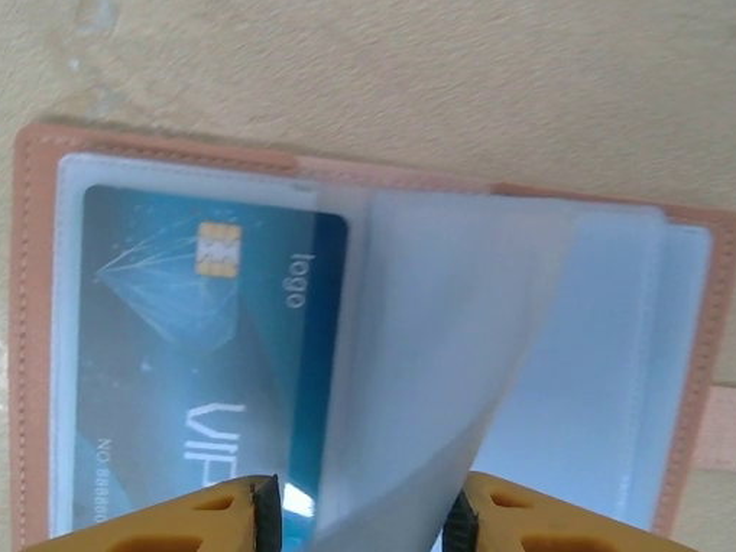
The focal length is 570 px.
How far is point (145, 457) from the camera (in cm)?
13.0
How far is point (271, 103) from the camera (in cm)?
12.2
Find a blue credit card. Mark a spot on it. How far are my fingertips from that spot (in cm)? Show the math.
Where the fingertips would meet: pixel (363, 499), depth ≈ 9.4 cm
Blue credit card: pixel (210, 298), depth ≈ 12.3 cm
Ahead = object depth - fingertip depth = 12.3 - 9.4 = 2.9 cm
Right of the fingertips ≈ -3.3 cm
Down from the fingertips ≈ -3.3 cm
Straight-line distance = √(ahead² + right² + down²) = √(2.9² + (-3.3)² + (-3.3)²) = 5.5 cm
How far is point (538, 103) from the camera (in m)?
0.124
